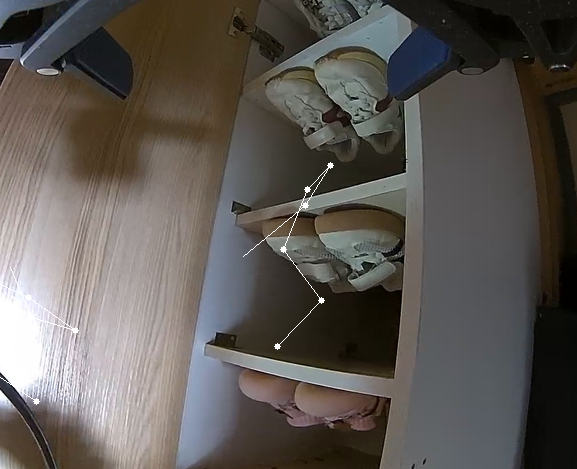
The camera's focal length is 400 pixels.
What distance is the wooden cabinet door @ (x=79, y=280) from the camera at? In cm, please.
Looks like 36.2 centimeters.
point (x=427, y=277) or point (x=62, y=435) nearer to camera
Point (x=427, y=277).
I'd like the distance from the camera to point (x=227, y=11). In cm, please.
Somewhere near 52.7 centimeters.
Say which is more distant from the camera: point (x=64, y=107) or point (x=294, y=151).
I think point (x=294, y=151).
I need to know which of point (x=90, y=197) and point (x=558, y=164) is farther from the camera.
That would be point (x=558, y=164).
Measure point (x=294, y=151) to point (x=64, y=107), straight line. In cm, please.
32.9 centimeters
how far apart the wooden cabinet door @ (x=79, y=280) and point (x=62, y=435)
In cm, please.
That's roughly 16.8 centimeters.
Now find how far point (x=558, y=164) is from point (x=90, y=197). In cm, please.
Roughly 93.7 centimeters.
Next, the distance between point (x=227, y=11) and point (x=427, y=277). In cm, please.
48.5 centimeters
